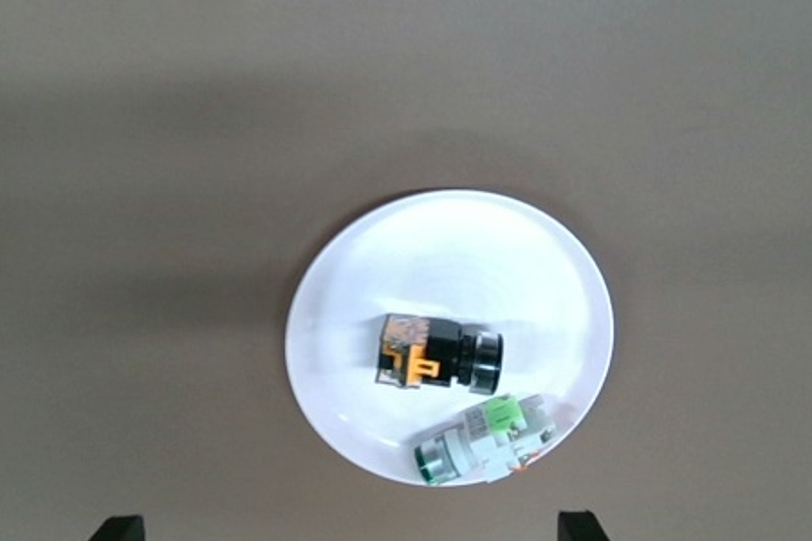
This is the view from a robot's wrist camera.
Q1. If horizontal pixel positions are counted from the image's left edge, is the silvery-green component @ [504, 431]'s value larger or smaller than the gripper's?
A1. Larger.

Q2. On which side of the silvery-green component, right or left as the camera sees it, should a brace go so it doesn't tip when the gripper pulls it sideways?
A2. Left.

